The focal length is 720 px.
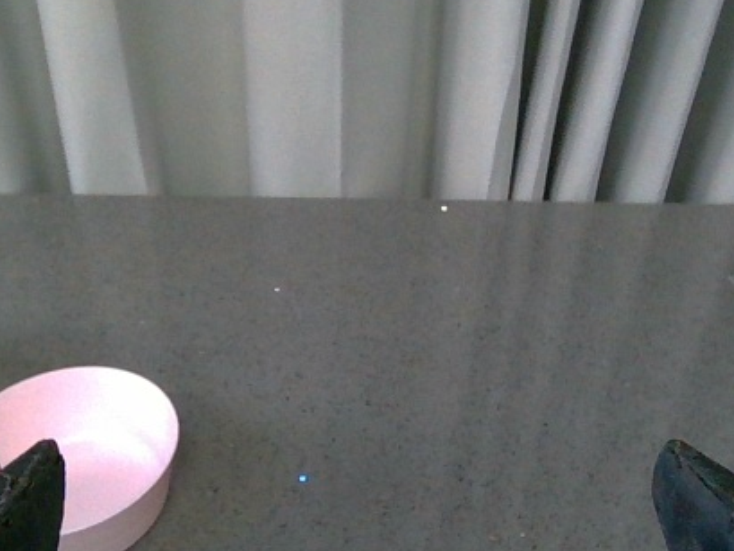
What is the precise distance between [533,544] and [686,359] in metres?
0.215

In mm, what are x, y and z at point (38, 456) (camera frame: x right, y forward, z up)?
(-43, 89, -24)

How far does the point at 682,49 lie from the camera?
643mm

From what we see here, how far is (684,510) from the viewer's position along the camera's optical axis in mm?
97

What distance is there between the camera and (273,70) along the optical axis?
2.145 feet

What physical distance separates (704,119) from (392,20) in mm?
311

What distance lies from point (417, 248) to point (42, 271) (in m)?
0.320

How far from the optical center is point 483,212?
701 millimetres

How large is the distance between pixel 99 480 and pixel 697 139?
621mm

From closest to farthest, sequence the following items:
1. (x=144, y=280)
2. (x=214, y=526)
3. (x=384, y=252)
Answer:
(x=214, y=526)
(x=144, y=280)
(x=384, y=252)

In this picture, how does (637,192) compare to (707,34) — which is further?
(637,192)

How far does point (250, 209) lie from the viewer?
2.249 ft

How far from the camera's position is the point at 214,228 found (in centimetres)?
64.6

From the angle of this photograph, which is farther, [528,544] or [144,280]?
[144,280]

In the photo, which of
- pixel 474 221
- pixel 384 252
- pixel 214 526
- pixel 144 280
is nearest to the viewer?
pixel 214 526

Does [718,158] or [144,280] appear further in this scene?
[718,158]

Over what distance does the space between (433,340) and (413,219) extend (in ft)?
0.620

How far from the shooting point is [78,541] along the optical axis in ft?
1.046

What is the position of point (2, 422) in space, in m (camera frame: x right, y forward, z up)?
(-0.205, 0.381, -0.083)

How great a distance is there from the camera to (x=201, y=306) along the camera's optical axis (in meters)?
0.543

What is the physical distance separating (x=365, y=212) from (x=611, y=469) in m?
0.347

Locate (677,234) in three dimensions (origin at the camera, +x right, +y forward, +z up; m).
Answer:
(0.282, 0.681, 0.037)

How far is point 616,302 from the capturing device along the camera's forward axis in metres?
0.579
